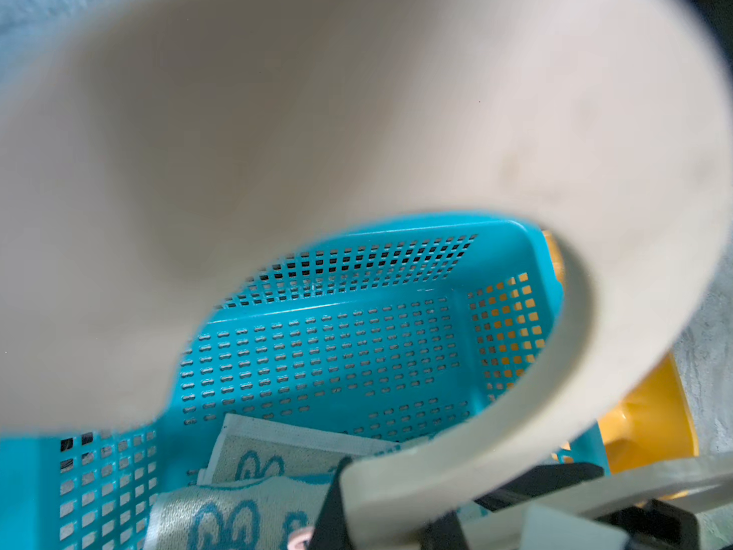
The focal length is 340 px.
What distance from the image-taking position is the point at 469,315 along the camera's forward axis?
34.5 cm

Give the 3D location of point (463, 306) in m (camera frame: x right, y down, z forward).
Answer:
(0.103, 0.031, 0.350)

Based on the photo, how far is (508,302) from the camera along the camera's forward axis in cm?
29.4

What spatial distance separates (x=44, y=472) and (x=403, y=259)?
0.25 metres

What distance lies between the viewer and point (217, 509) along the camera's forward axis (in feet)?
0.72

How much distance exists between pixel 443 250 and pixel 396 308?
0.268ft

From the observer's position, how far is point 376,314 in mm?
336

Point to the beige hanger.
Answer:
[432,101]

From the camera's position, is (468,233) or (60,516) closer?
(60,516)

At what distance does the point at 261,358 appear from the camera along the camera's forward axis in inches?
12.24

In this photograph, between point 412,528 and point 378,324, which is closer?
point 412,528

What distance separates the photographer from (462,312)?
350 mm

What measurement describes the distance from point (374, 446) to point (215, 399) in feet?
0.47

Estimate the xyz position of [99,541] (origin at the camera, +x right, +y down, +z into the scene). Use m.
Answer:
(-0.160, 0.150, 0.212)

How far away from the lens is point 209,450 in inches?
11.39

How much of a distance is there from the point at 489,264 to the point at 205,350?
0.27 m

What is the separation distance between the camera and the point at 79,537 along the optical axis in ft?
0.65

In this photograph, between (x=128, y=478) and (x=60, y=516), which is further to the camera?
(x=128, y=478)
